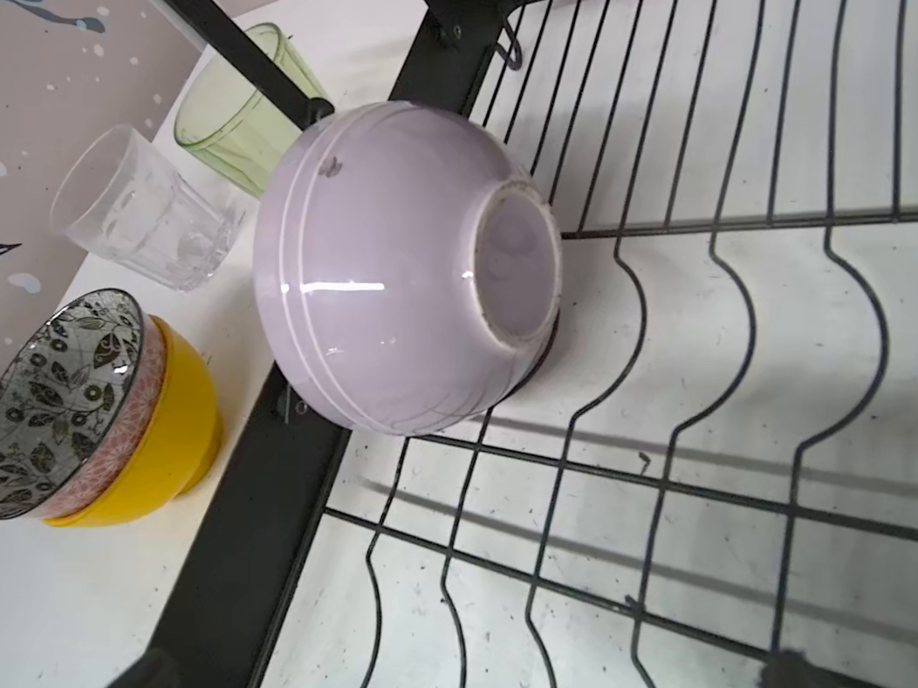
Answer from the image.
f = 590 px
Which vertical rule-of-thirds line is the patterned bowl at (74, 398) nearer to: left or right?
left
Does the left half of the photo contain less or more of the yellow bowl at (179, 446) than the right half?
more
